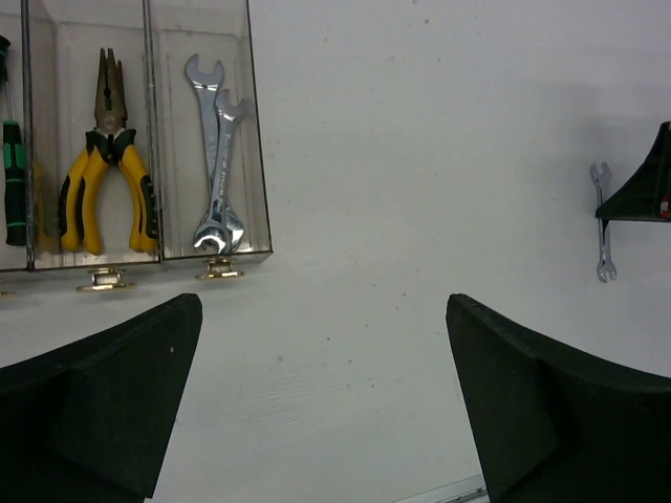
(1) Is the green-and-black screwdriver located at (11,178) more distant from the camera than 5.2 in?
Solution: Yes.
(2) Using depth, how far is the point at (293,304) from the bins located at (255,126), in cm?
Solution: 15.9 cm.
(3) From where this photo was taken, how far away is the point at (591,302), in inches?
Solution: 18.5 in.
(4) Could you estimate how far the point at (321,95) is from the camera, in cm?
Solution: 40.5 cm.
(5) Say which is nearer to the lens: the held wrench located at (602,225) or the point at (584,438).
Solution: The point at (584,438).
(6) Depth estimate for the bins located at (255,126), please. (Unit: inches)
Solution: 13.9 in.
